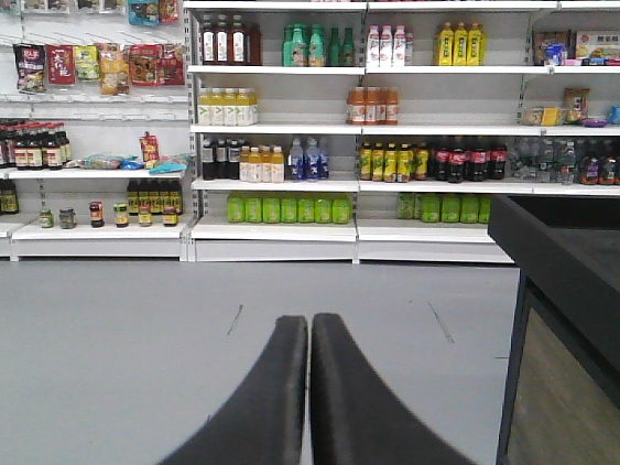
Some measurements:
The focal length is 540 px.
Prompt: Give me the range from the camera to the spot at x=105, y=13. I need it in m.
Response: Looks like 2.877 m.

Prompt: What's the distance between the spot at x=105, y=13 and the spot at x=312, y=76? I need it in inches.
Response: It's about 44.9 in.

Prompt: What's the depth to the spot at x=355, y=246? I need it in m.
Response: Depth: 2.840 m.

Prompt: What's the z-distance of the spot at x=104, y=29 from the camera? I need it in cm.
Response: It's 291.7 cm away.

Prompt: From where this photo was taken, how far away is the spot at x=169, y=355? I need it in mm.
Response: Estimated at 1968 mm.

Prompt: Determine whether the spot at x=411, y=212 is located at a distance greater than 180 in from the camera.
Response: Nope

